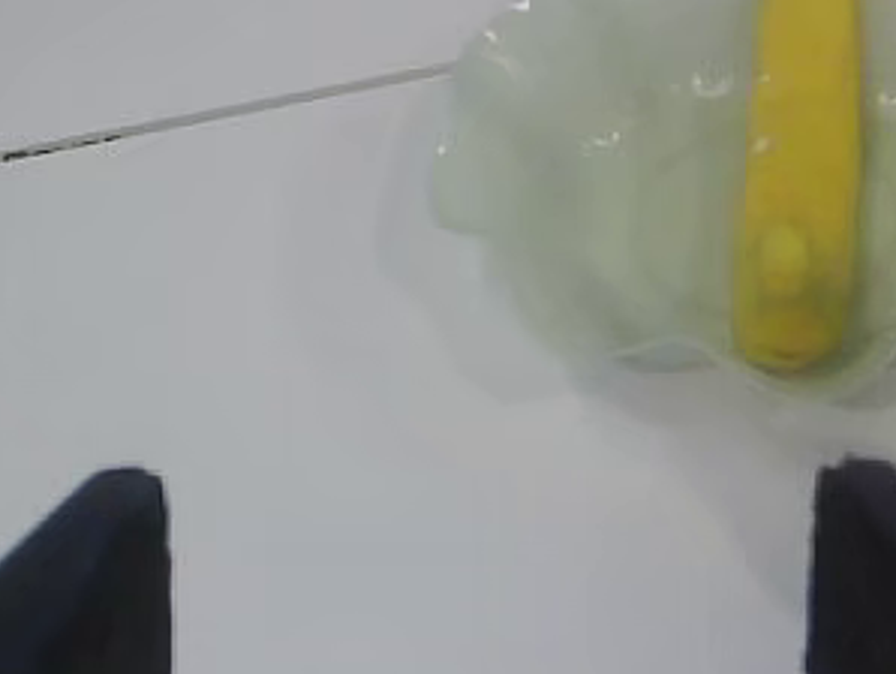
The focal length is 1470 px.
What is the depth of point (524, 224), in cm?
49.2
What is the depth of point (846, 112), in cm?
48.9
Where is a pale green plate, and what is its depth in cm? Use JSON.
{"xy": [593, 145], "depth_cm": 53.8}
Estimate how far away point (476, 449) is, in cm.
47.3
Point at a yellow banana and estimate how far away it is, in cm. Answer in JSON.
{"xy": [795, 272], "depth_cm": 39.0}
